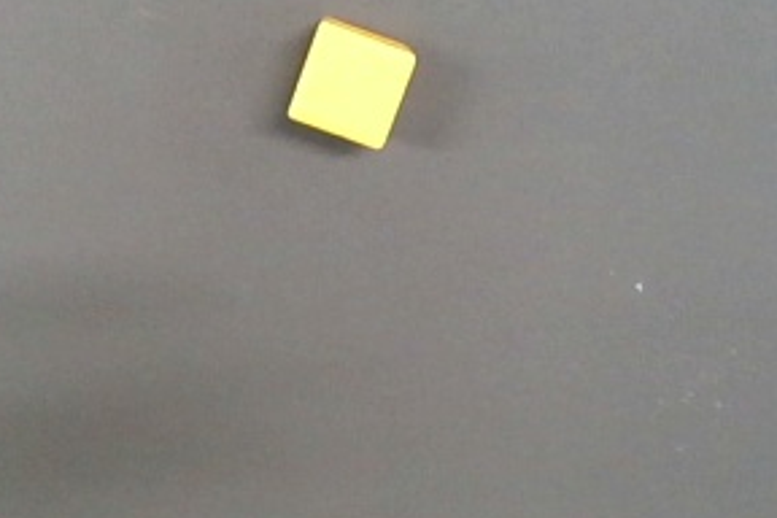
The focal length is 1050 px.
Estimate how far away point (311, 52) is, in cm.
50.7
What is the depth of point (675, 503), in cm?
60.6
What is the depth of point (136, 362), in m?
0.61
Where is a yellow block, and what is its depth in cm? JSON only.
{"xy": [357, 71], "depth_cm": 50.8}
